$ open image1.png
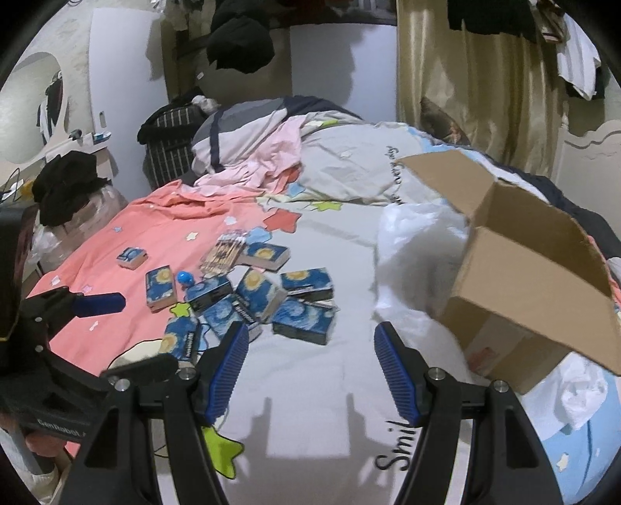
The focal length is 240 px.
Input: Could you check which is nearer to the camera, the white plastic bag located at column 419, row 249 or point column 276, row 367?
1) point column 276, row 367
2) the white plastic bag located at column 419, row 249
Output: 1) point column 276, row 367
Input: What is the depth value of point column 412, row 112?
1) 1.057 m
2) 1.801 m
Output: 1) 1.057 m
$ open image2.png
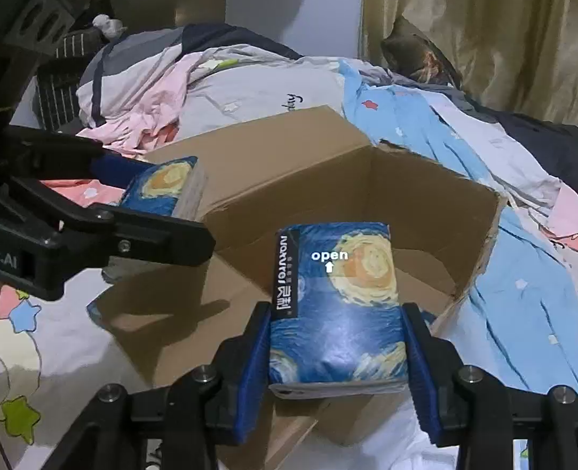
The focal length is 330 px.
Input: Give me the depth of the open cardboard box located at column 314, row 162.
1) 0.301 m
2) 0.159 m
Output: 1) 0.301 m
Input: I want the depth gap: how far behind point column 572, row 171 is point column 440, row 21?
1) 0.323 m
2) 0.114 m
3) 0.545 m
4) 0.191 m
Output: 3) 0.545 m
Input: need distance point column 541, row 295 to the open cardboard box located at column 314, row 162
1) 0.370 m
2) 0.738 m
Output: 1) 0.370 m
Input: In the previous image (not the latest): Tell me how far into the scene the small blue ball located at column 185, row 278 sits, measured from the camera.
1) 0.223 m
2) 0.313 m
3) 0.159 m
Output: 2) 0.313 m
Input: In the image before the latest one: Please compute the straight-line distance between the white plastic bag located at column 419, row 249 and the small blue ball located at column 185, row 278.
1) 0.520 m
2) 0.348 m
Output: 2) 0.348 m
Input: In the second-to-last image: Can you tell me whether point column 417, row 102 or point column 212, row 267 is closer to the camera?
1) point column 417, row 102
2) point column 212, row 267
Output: 2) point column 212, row 267
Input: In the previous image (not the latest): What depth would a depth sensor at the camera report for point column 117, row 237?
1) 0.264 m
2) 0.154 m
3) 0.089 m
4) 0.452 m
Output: 4) 0.452 m
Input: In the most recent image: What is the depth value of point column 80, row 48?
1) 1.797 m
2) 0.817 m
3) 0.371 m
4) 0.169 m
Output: 2) 0.817 m
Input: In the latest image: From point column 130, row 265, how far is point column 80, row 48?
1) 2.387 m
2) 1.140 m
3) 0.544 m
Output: 2) 1.140 m
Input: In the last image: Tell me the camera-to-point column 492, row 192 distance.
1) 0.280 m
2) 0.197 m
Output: 1) 0.280 m
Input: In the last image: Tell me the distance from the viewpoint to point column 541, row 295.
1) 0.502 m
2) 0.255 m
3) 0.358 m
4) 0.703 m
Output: 3) 0.358 m
